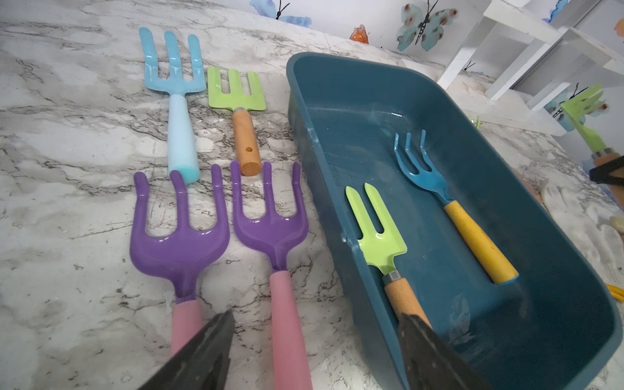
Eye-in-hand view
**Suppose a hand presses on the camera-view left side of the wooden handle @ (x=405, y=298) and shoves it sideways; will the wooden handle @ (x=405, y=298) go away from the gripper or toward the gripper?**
away from the gripper

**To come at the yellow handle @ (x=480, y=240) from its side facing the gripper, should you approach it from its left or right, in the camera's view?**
left

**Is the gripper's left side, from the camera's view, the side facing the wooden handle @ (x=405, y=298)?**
no

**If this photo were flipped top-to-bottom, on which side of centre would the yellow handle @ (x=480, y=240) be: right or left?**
right

